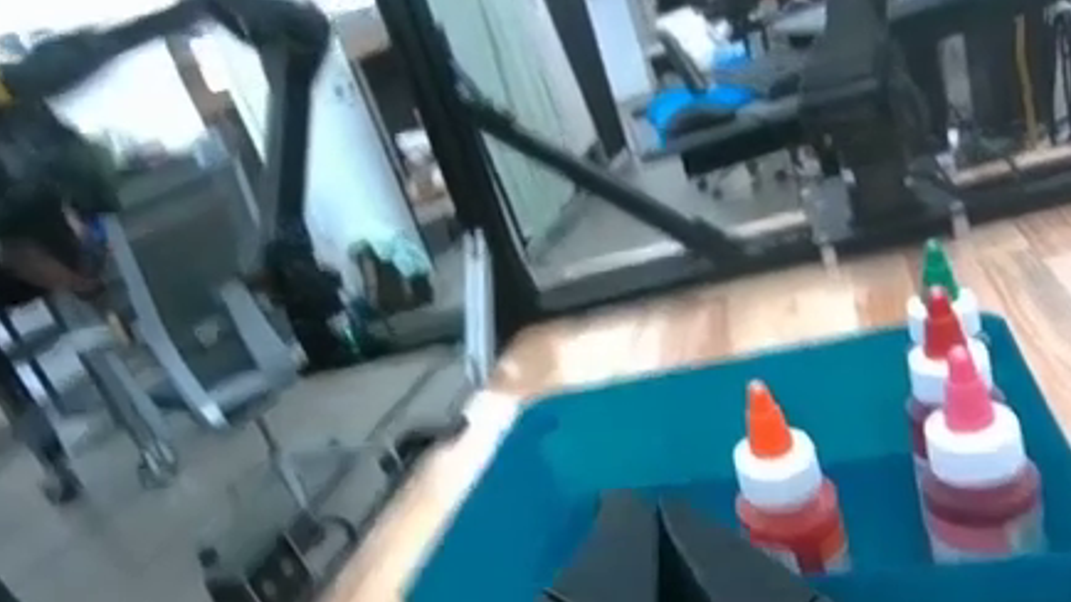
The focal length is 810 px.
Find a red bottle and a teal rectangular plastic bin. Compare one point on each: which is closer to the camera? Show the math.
Red bottle: pixel (980, 487), depth ~ 24.5 cm
Teal rectangular plastic bin: pixel (640, 432), depth ~ 45.7 cm
Depths: 24.5 < 45.7
Answer: red bottle
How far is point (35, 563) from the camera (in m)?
3.011
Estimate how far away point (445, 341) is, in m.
0.864
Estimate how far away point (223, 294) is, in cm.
244.8
